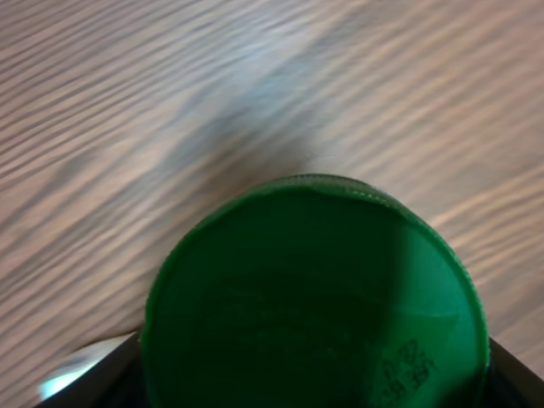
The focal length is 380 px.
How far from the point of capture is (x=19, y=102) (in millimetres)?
188

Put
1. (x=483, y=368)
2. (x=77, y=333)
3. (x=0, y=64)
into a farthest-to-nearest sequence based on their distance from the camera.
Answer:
1. (x=77, y=333)
2. (x=0, y=64)
3. (x=483, y=368)

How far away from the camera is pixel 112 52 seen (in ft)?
0.611

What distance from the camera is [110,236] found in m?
0.200

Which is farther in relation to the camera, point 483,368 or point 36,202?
point 36,202

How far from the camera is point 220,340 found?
6.6 cm

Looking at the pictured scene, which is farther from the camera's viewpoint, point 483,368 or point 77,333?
point 77,333

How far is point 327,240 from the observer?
64 mm

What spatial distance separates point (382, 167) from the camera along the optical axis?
0.199 metres

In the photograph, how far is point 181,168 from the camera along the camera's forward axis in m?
0.196

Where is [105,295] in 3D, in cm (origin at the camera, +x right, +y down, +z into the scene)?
(-8.6, 4.8, 20.4)

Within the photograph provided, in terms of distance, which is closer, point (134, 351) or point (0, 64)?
point (134, 351)

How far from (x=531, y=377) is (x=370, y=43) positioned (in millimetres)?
173

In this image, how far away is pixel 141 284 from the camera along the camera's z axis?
204 mm

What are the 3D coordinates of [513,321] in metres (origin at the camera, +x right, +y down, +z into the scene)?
(0.149, 0.073, 0.217)

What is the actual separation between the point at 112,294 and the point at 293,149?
0.121 metres

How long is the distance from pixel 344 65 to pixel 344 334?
160mm

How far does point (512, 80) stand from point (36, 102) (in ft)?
0.802

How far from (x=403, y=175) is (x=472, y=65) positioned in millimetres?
70

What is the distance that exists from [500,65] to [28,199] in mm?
254

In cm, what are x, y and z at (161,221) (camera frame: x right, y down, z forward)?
(-5.6, 0.9, 19.9)

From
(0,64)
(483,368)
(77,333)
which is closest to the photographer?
(483,368)

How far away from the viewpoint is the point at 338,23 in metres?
0.187
